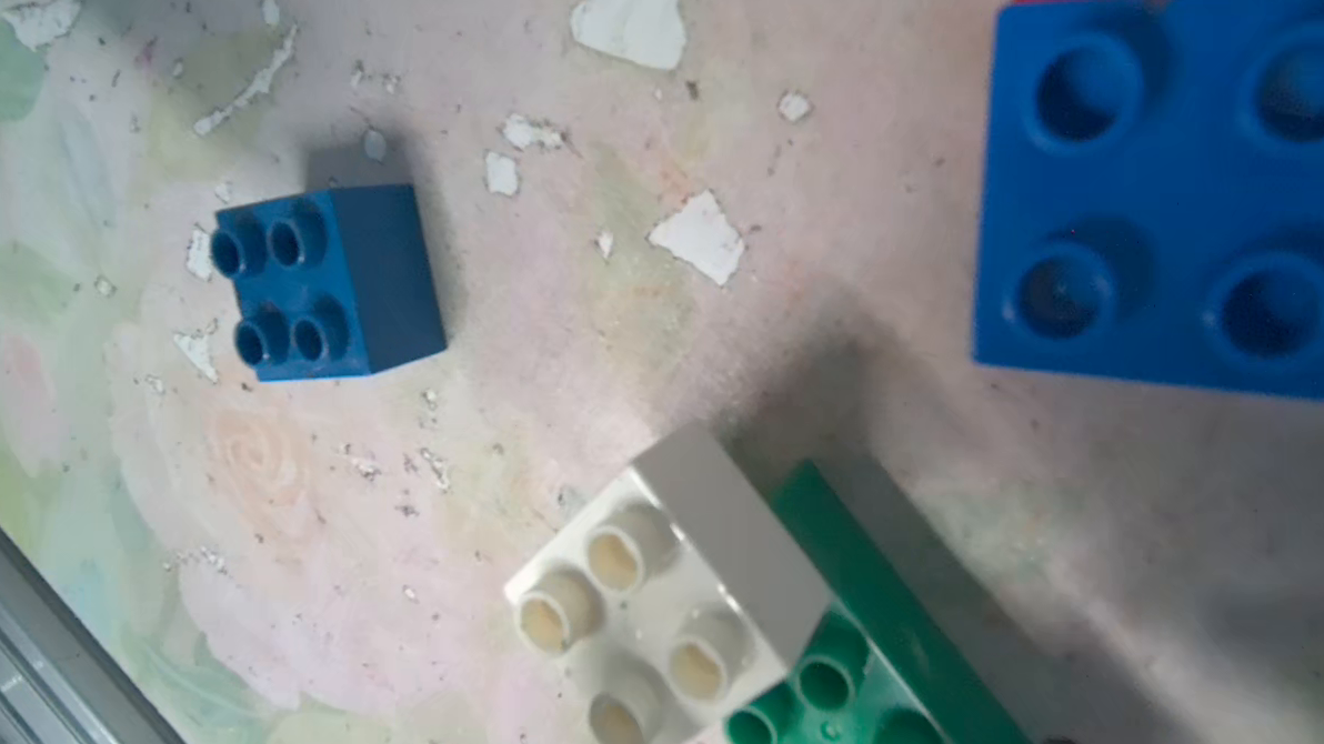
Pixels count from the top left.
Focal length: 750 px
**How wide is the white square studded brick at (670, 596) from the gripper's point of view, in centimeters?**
3.7 centimeters

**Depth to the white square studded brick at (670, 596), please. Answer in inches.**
4.1 inches

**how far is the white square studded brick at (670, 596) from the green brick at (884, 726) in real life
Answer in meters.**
0.039 meters

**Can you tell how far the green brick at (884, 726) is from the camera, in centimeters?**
11.2 centimeters

